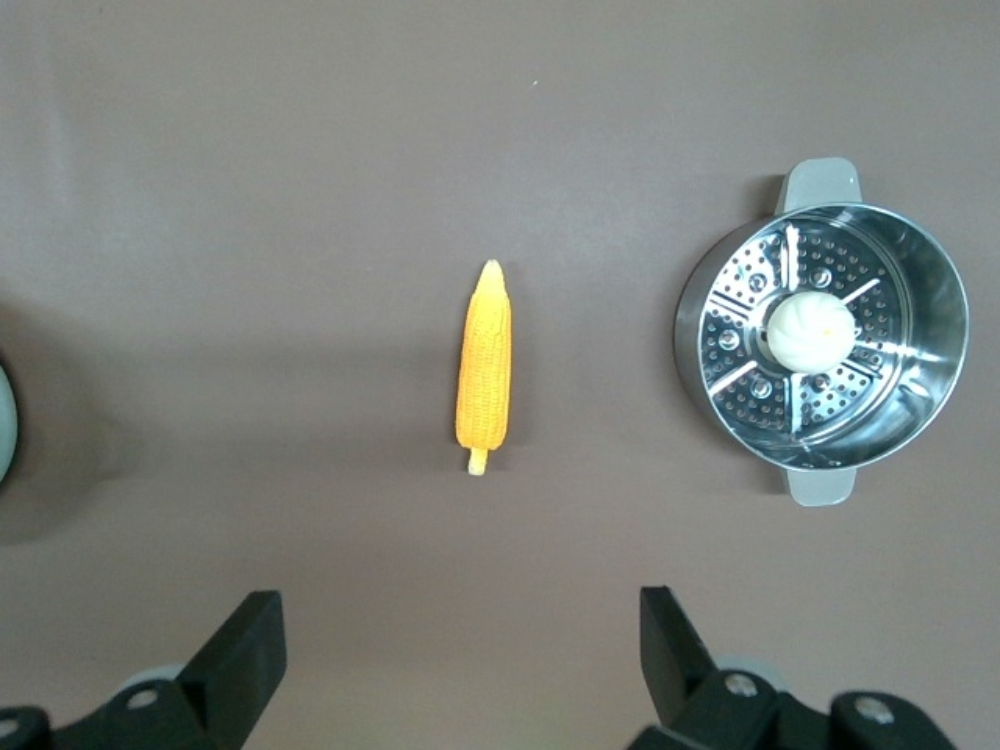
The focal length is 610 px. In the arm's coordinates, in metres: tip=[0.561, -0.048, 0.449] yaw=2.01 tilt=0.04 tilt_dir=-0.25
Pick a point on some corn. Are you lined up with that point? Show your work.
Corn: pixel (485, 375)
Going straight down, the gripper lands at: (500, 376)
Error right in the image ~ -0.014 m
Error up in the image ~ 0.001 m
Image right, in the arm's axes = (cos(yaw), sin(yaw)) = (cos(2.01), sin(2.01)) = (-0.425, 0.905)
Image up, in the arm's axes = (-sin(yaw), cos(yaw)) = (-0.905, -0.425)
Move = error right * image right + error up * image up = -0.014 * (-0.425, 0.905) + 0.001 * (-0.905, -0.425) = (0.005, -0.013) m
Goal = tip + move = (0.561, -0.048) + (0.005, -0.013) = (0.566, -0.061) m
Length of the move = sqrt(0.005**2 + (-0.013)**2) = 0.014 m
Lined up (within 0.02 m)? 0.014 < 0.02, so yes
